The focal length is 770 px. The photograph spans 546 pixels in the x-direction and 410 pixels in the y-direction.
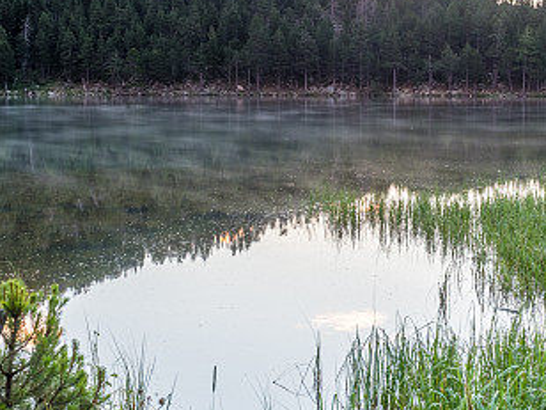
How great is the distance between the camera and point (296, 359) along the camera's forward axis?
8451mm

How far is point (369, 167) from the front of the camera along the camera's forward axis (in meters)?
27.3

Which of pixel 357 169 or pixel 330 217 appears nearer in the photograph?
pixel 330 217

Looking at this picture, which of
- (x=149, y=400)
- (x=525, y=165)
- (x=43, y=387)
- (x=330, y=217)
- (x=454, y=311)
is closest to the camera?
(x=43, y=387)

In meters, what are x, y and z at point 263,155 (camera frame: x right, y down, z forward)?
(-0.30, -2.08, 32.34)

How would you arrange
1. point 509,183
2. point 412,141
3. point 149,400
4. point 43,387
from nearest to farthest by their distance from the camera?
point 43,387
point 149,400
point 509,183
point 412,141

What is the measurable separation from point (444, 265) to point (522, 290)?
223 cm

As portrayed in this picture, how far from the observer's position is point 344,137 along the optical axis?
42323mm

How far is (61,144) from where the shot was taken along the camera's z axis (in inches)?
1459

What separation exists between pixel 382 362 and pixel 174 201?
13.6 metres

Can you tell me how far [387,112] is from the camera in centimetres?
7541

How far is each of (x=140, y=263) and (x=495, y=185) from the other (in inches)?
459

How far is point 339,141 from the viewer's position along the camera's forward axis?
39816 mm

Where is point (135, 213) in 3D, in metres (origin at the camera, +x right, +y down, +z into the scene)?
(-3.10, 0.20, 18.45)

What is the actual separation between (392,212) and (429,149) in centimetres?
1809

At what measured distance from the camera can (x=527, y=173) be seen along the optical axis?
2404cm

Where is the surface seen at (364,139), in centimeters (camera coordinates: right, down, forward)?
(503, -355, 4105)

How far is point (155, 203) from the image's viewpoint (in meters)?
20.0

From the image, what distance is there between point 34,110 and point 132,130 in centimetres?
3058

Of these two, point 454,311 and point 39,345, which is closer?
point 39,345

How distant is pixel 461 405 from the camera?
5.57 meters

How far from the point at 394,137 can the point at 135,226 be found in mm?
27514

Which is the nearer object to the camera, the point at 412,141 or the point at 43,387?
the point at 43,387
